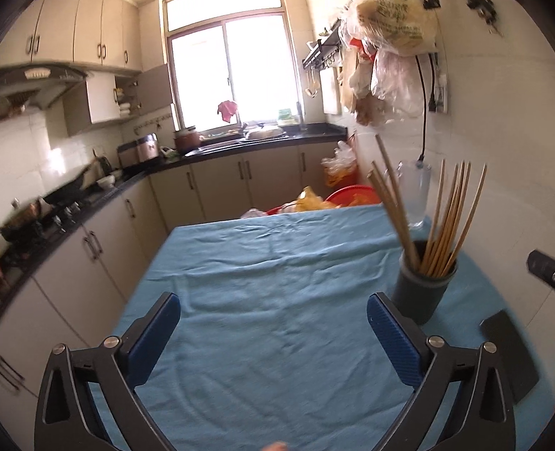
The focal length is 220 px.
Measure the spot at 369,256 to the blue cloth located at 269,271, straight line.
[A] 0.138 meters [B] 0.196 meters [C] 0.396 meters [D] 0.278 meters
B

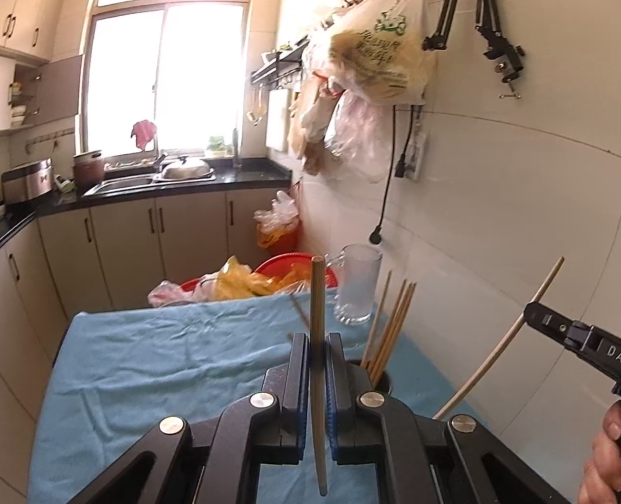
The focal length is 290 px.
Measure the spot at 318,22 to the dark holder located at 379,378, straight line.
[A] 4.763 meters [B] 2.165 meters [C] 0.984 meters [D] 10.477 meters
C

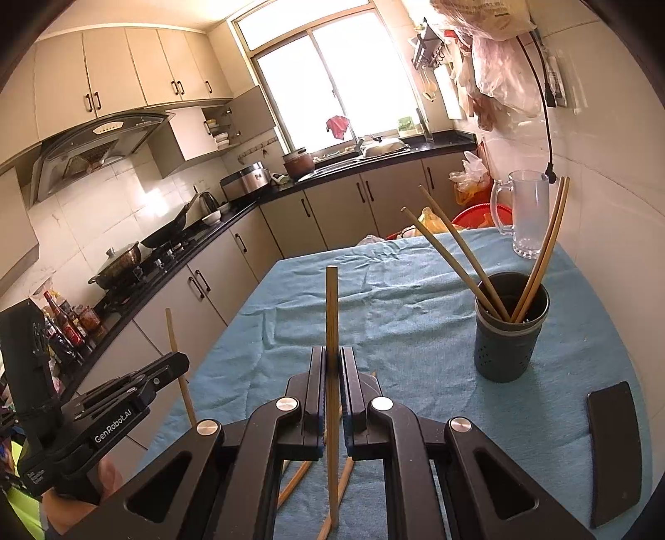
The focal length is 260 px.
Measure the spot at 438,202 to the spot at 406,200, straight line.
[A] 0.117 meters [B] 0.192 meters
B

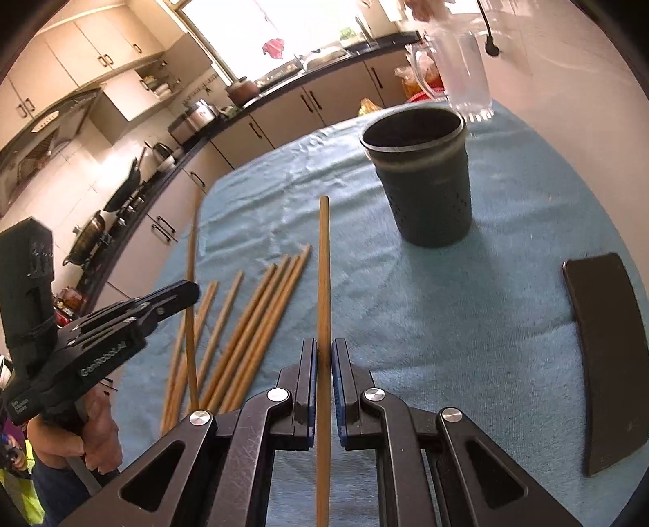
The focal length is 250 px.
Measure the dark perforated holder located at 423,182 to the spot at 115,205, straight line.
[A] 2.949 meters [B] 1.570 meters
B

